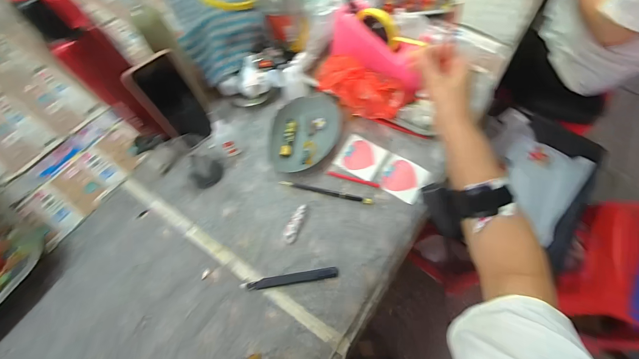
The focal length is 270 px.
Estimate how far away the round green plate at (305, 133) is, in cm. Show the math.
Edge pixels: (305, 96), (305, 170)
Actual size across the view ≈ 13.8 cm
Size in the image = 170 − 96 = 74 px
Depth = focal length × actual size / size in the image = 270 × 13.8 / 74 = 50.4 cm
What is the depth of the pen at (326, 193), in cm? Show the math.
Edge pixels: (279, 181), (373, 202)
Actual size across the view ≈ 16.6 cm
Size in the image = √((373 − 279)² + (202 − 181)²) = 96 px
Depth = focal length × actual size / size in the image = 270 × 16.6 / 96 = 46.7 cm
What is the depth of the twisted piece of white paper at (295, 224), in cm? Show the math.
Edge pixels: (303, 204), (286, 243)
Actual size across the view ≈ 7.1 cm
Size in the image = √((303 − 286)² + (243 − 204)²) = 43 px
Depth = focal length × actual size / size in the image = 270 × 7.1 / 43 = 44.6 cm
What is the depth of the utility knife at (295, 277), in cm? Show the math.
Edge pixels: (242, 287), (338, 271)
Actual size across the view ≈ 15.0 cm
Size in the image = √((338 − 242)² + (287 − 271)²) = 97 px
Depth = focal length × actual size / size in the image = 270 × 15.0 / 97 = 41.8 cm
